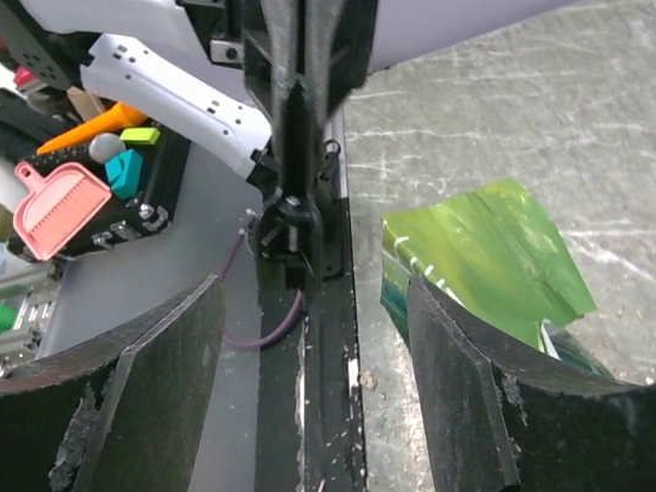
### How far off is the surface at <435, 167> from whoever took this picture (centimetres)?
59.9

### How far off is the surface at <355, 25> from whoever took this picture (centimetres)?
21.0

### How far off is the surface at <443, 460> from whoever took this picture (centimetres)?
10.2

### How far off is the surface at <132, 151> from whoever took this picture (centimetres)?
72.9

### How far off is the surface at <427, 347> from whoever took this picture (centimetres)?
11.8

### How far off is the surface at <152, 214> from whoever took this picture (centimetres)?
69.5

